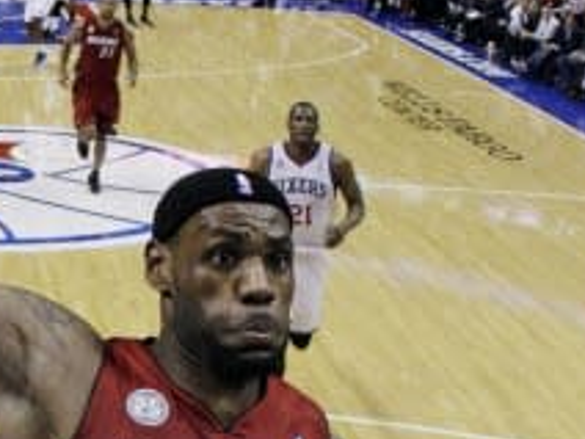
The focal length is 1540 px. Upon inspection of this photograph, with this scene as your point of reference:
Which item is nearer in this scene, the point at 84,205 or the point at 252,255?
the point at 252,255

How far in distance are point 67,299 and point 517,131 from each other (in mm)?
7973

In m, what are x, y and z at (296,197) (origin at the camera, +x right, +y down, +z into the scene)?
(0.02, -0.12, 8.35)

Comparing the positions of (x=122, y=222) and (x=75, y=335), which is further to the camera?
(x=122, y=222)

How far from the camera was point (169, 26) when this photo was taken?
75.0ft

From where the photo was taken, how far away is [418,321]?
10.4m

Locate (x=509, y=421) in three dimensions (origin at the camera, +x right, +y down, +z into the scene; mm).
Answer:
(1245, 1157, 8743)

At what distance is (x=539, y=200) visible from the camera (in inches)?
554

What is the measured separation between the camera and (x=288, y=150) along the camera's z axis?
8.44 m

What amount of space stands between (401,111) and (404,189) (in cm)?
370

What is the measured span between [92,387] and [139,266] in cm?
895

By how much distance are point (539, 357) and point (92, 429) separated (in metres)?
7.87

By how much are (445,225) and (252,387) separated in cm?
1058

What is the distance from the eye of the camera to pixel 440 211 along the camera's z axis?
13362 mm

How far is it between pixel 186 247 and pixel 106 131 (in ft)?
35.0

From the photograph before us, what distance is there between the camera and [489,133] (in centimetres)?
1676

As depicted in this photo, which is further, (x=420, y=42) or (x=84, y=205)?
(x=420, y=42)

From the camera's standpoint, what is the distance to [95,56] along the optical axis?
12.6m

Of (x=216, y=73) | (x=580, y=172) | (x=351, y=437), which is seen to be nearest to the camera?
(x=351, y=437)

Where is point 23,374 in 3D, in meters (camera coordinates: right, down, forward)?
(-0.38, 0.22, 2.20)

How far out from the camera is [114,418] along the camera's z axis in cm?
227

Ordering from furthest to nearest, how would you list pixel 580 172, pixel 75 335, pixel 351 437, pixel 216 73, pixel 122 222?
pixel 216 73, pixel 580 172, pixel 122 222, pixel 351 437, pixel 75 335

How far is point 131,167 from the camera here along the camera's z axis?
1414 centimetres
